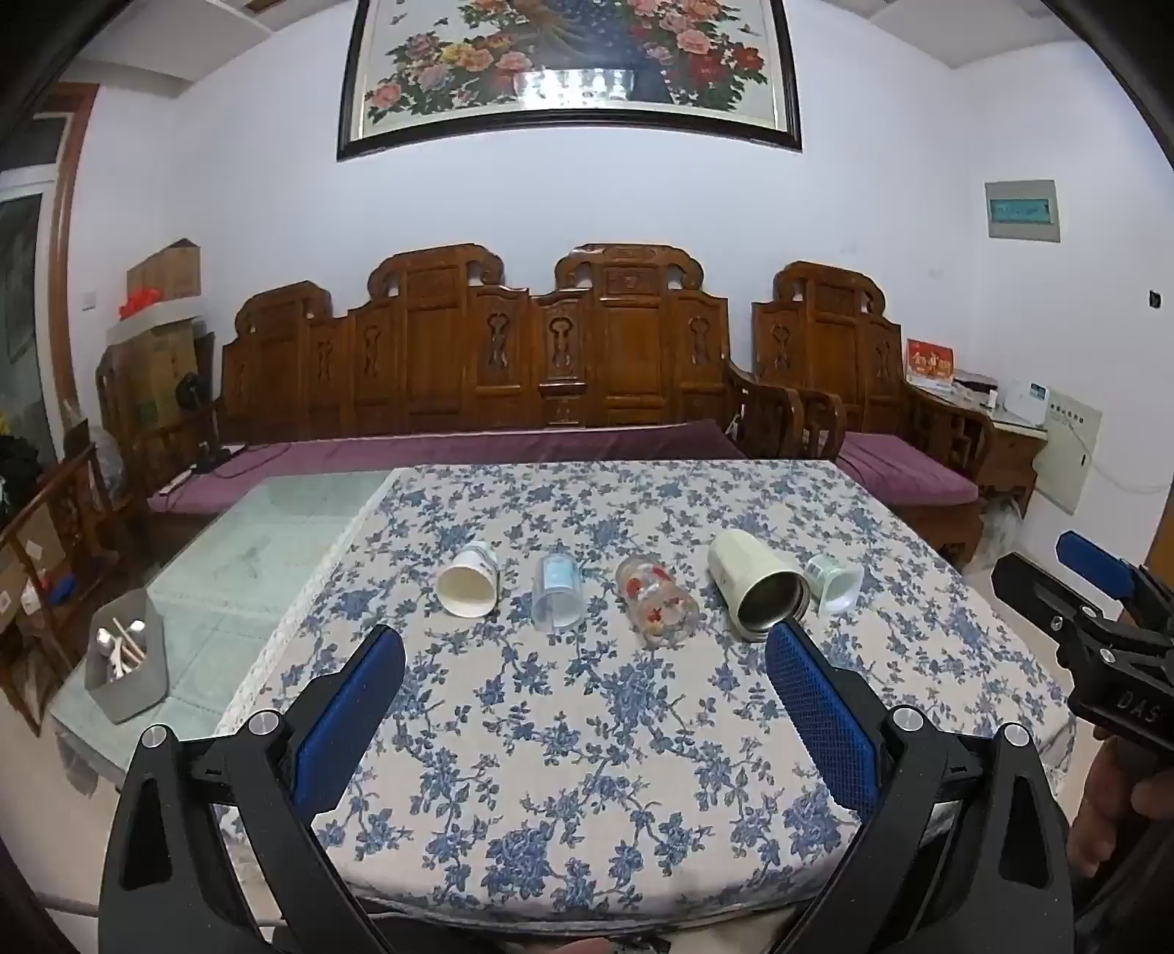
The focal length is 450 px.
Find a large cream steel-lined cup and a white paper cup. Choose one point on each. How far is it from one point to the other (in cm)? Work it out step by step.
Large cream steel-lined cup: at (735, 564), depth ≈ 48.3 cm
White paper cup: at (467, 584), depth ≈ 49.5 cm
Gap across the image ≈ 30.4 cm
Depth gap = 49.5 - 48.3 = 1.2 cm
Straight-line distance = sqrt(gap across the image^2 + depth gap^2) = sqrt(30.4^2 + 1.2^2) = 30.4 cm
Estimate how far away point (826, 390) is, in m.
1.538
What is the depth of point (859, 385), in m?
1.523
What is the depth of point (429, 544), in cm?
65.2
